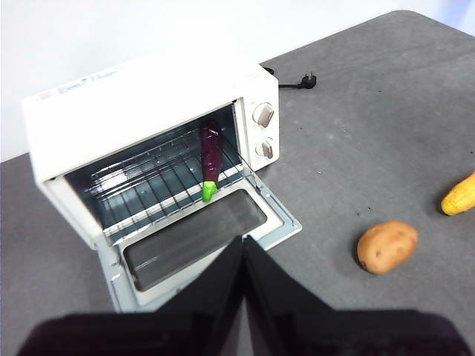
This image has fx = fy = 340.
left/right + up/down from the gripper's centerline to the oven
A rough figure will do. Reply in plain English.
You point straight at the oven after moving 138 millimeters left and 1 millimeter up.

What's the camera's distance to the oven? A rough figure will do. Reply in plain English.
From the lens, the oven is about 494 millimeters away.

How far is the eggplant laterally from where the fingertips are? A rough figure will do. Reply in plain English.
Lining my fingers up with the eggplant takes a sideways move of 53 millimeters left.

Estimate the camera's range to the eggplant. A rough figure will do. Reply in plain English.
From the lens, the eggplant is about 539 millimeters away.

